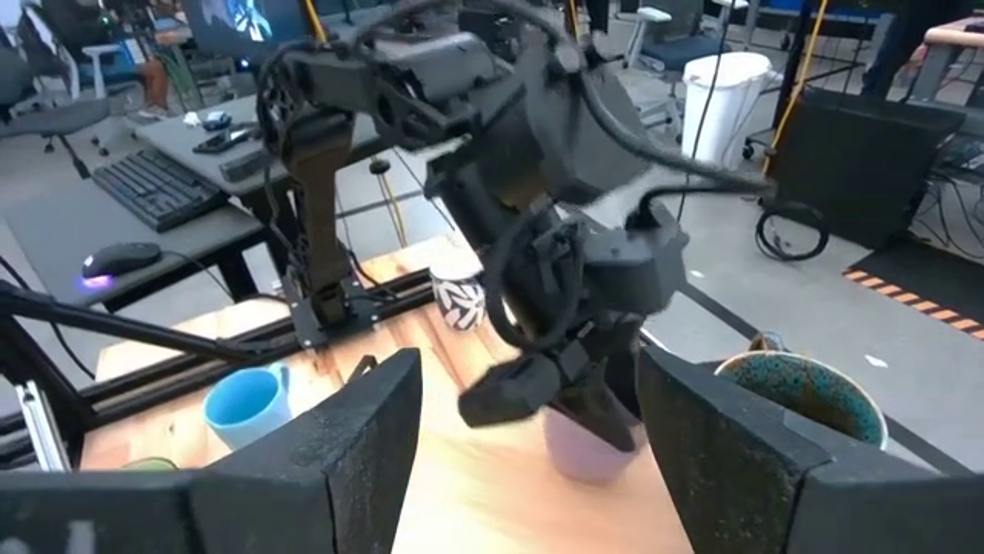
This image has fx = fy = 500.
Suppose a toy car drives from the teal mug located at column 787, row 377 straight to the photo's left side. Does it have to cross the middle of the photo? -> Yes
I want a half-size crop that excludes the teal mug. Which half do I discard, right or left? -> Right
